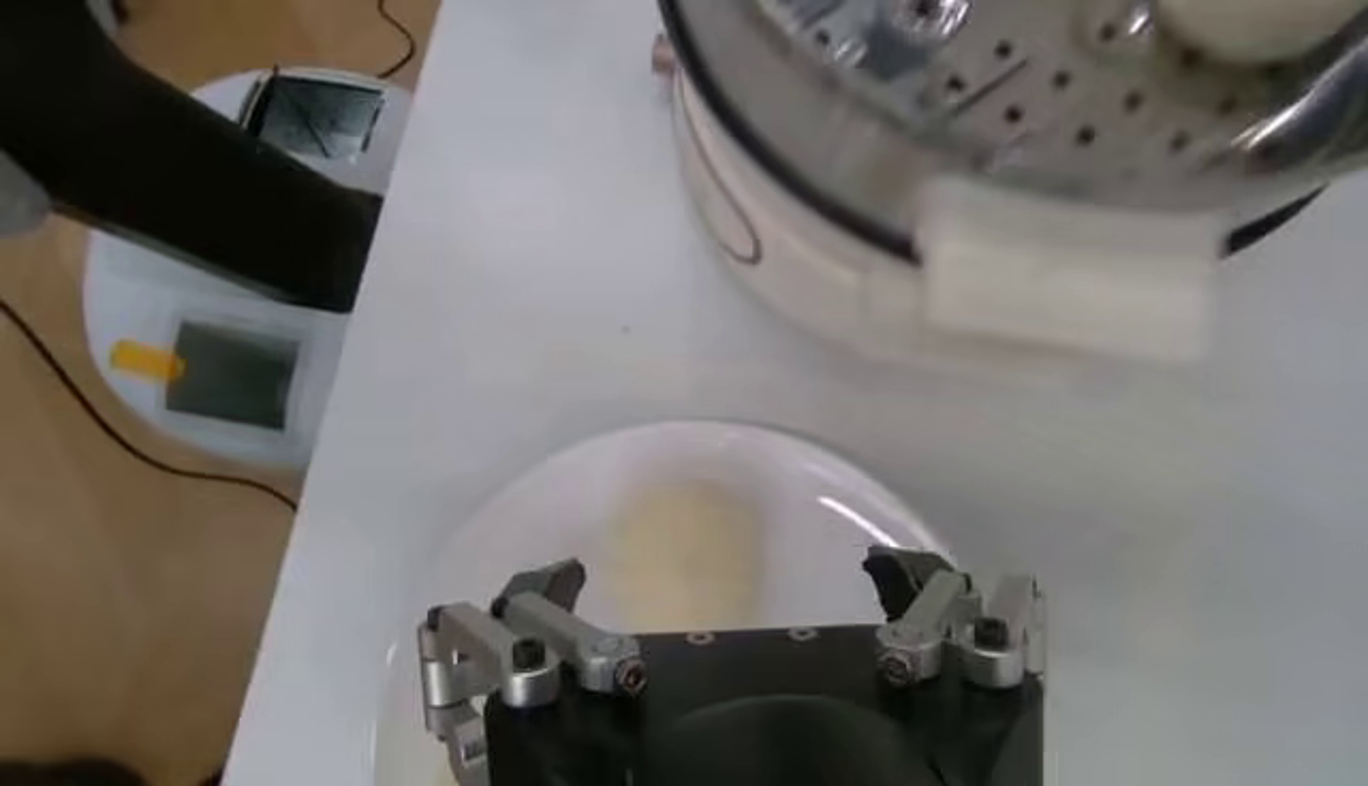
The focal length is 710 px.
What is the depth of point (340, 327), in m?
0.89
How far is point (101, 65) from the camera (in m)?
0.59
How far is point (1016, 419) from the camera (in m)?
0.40
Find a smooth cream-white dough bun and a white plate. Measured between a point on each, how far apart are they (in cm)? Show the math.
Smooth cream-white dough bun: at (687, 537), depth: about 36.7 cm
White plate: at (828, 511), depth: about 36.7 cm
Offset in the image plane: about 7.5 cm
Depth offset = 36.7 - 36.7 = 0.0 cm
Total distance = sqrt(offset in the image plane^2 + depth offset^2) = sqrt(7.5^2 + 0.0^2) = 7.5 cm
